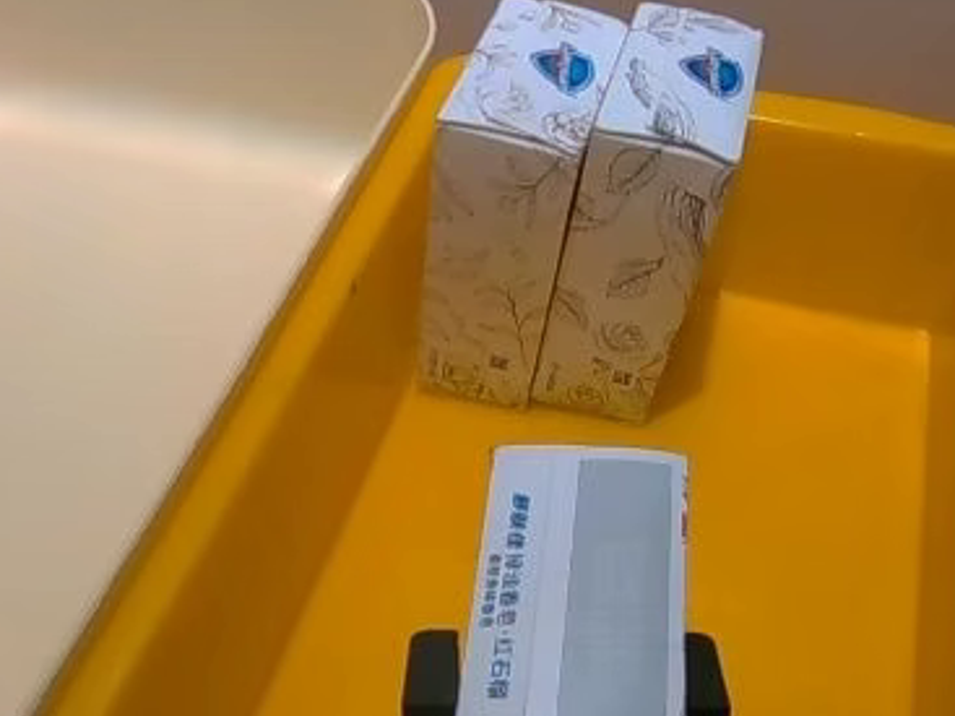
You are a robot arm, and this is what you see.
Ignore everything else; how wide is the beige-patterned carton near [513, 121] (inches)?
1.4 inches
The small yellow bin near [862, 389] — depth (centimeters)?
32.1 centimeters
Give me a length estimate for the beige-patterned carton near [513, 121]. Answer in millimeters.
111 millimeters
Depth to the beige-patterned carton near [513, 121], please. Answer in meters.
0.237 meters
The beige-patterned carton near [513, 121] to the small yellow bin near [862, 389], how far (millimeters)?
150 millimeters
